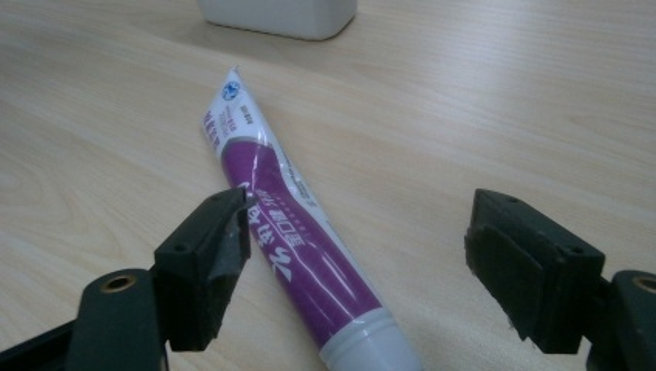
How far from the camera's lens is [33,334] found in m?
0.152

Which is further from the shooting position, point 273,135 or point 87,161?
point 87,161

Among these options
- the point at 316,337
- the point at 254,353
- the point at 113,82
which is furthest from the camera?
the point at 113,82

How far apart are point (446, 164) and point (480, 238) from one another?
0.109 meters

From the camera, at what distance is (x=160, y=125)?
23.5 centimetres

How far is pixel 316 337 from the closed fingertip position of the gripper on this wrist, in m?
0.046

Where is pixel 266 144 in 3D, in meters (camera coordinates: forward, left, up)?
(0.173, 0.031, 0.022)

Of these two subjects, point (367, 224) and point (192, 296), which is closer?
point (192, 296)

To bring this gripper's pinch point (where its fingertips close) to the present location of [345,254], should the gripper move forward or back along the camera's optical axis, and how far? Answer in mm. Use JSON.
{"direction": "forward", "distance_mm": 23}

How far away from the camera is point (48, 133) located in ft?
0.792

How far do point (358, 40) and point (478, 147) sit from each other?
5.59 inches

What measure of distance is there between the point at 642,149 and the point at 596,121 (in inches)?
1.09

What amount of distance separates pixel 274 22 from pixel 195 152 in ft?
0.459

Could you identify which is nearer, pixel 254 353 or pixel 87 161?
pixel 254 353

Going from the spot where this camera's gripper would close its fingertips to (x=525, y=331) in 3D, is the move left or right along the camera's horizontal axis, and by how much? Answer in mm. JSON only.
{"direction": "right", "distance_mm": 36}

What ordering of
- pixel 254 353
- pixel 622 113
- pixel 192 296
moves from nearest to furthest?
pixel 192 296, pixel 254 353, pixel 622 113

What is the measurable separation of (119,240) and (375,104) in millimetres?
175

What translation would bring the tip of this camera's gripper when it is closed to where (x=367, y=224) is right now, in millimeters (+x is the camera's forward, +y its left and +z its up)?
(61, -12, -12)

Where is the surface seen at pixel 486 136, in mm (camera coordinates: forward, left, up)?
(203, -97, 30)

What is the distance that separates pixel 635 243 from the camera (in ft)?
0.508

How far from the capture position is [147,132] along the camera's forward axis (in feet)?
0.763

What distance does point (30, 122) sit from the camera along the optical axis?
0.824 feet

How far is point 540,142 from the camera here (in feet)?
0.643

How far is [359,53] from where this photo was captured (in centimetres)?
26.8

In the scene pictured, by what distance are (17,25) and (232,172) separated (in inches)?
14.81

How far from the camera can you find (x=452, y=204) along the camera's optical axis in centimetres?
17.6

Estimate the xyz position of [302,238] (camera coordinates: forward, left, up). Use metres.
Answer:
(0.133, 0.010, -0.021)
